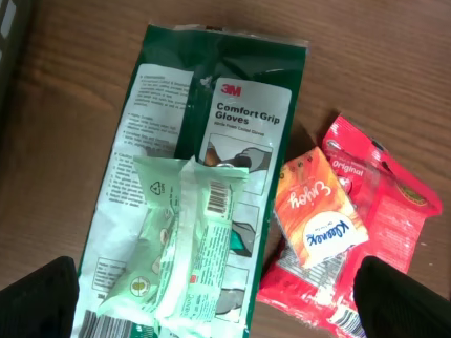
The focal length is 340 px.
| the light green packet along-axis offset from the fingertips (centimeters) | 8.5 |
| Up/down to aim the fingers at the light green packet (camera frame) | down |
| the light green packet offset from gripper (L/R) (centimeters) | 3.0 left |
